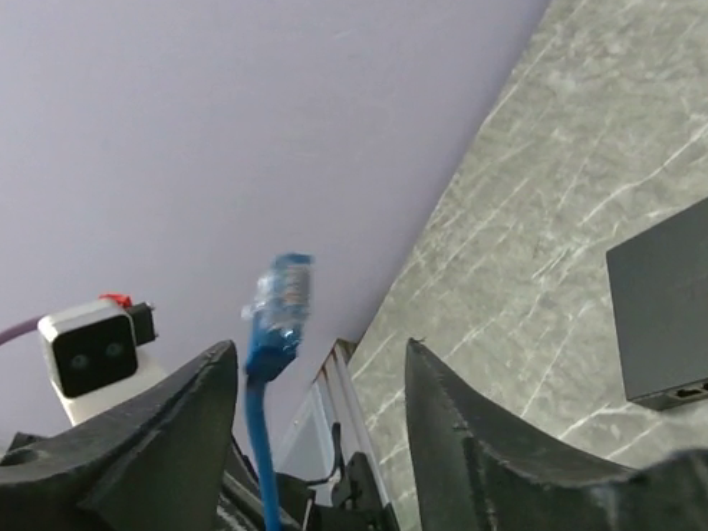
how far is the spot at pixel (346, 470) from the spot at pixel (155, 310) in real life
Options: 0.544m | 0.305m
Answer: 0.305m
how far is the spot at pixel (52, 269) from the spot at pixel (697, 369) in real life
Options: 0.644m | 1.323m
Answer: 0.644m
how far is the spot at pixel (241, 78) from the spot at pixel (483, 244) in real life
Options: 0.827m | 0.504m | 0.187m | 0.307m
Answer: 0.307m
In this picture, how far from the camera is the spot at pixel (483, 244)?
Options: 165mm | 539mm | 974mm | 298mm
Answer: 539mm
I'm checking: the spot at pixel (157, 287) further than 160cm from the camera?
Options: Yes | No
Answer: No
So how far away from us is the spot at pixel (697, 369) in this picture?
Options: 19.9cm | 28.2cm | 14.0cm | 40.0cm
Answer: 28.2cm
